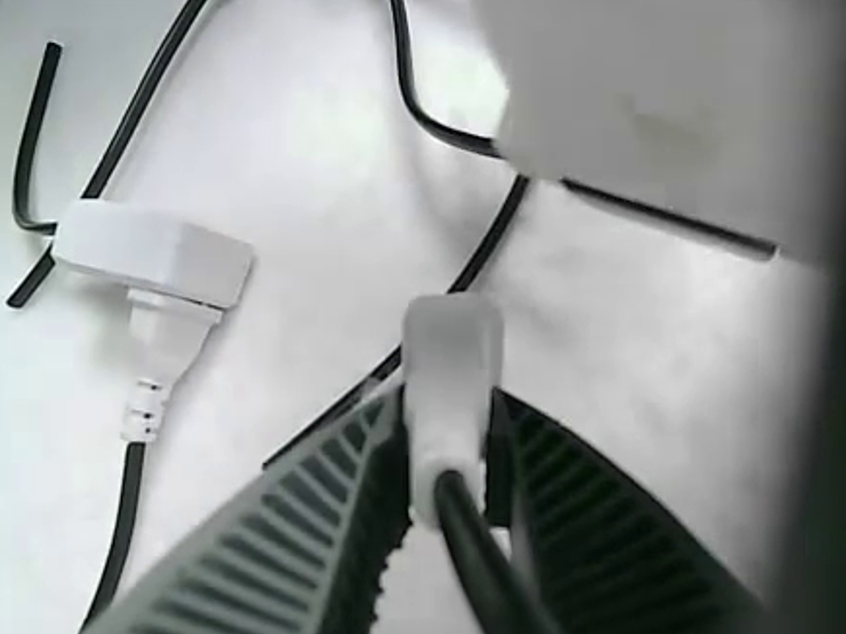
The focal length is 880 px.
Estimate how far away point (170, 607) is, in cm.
8.8
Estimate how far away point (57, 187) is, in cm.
24.9
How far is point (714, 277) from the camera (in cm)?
16.4
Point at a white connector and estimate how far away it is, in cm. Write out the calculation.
Pixel: (454, 331)
Opposite edges: (405, 411), (489, 411)
Size in pixels = 489 − 405 = 84 px
Actual size ≈ 1.1 cm
Distance from the camera = focal length × actual size / size in pixels = 880 × 1.1 / 84 = 11.5 cm
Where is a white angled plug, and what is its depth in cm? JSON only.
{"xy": [181, 273], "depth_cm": 20.7}
